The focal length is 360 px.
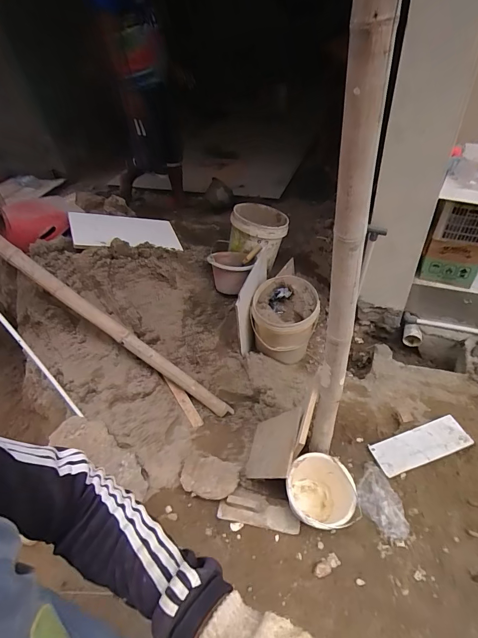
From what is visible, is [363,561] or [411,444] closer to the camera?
[363,561]

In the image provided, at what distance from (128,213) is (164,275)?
61.2 cm

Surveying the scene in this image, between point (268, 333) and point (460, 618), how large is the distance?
48.21 inches

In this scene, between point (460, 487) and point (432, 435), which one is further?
point (432, 435)

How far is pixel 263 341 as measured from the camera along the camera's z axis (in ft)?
6.092

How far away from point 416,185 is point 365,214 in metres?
1.083

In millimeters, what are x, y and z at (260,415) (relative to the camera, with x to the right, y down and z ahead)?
(103, 449, 1679)

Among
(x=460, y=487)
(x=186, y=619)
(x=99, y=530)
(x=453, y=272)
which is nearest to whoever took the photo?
(x=186, y=619)

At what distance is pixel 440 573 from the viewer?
4.104ft

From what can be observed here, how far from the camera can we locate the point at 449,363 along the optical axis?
2.055 metres

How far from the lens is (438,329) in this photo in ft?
6.756

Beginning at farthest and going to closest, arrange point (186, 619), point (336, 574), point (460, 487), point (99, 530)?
1. point (460, 487)
2. point (336, 574)
3. point (99, 530)
4. point (186, 619)

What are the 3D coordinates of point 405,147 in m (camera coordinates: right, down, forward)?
(0.661, -0.679, 1.425)

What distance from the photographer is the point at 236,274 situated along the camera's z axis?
1.851 m

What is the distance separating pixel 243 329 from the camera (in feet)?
6.093

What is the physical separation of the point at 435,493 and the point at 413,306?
3.478ft

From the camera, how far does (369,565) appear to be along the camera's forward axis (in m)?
1.281

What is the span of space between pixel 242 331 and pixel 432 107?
1202mm

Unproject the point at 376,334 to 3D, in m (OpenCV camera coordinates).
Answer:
(0.871, 0.100, 2.272)

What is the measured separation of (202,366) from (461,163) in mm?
1590

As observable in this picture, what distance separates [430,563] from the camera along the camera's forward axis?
1277mm

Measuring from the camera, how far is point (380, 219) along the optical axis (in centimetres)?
175.6
